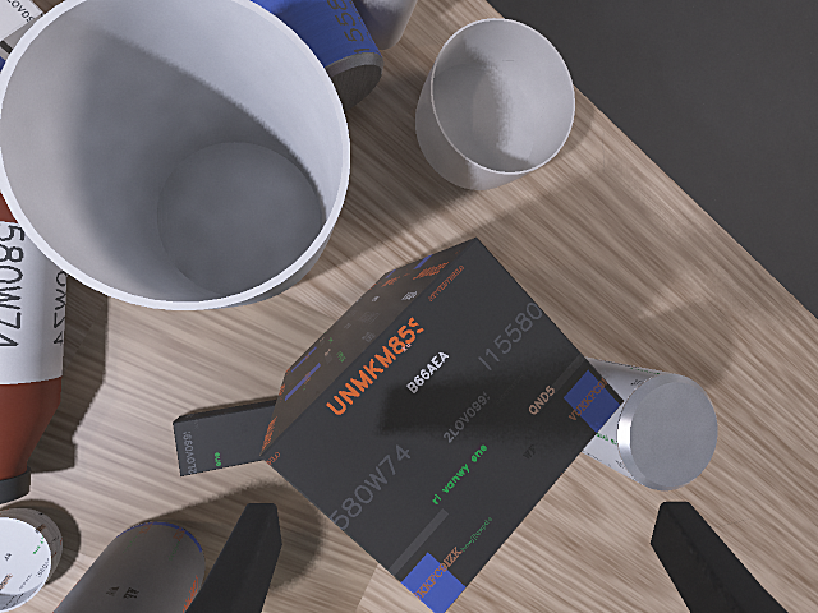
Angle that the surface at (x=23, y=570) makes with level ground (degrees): 0
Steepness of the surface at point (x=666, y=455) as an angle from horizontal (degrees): 0
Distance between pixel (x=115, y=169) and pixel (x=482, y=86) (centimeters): 26.0
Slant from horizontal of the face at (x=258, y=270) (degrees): 0
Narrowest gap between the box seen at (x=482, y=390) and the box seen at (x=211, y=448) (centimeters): 1.4
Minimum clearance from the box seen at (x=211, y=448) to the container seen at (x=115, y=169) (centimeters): 7.0
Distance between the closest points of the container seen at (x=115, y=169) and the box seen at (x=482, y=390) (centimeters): 3.5
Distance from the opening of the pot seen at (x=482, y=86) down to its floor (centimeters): 5.1
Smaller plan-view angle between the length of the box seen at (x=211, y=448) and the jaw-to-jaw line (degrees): 7
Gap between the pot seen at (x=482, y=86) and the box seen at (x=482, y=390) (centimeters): 8.5
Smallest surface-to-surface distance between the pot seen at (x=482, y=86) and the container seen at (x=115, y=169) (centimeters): 8.0
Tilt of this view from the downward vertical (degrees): 13
